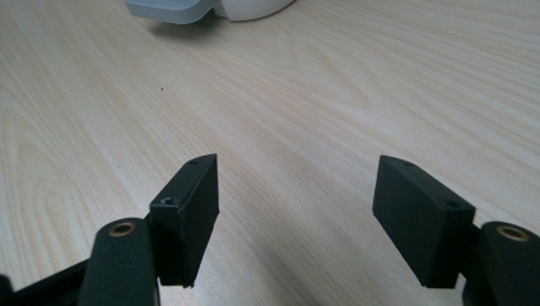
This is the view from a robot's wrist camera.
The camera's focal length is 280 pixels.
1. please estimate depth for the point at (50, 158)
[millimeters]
Approximately 170 millimeters.
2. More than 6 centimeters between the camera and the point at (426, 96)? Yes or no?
Yes.
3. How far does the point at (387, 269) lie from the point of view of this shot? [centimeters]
Approximately 11.4 centimeters.
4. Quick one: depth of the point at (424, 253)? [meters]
Approximately 0.070 meters.
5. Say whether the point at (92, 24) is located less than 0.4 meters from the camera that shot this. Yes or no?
Yes.
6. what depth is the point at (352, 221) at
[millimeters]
Approximately 127 millimeters.
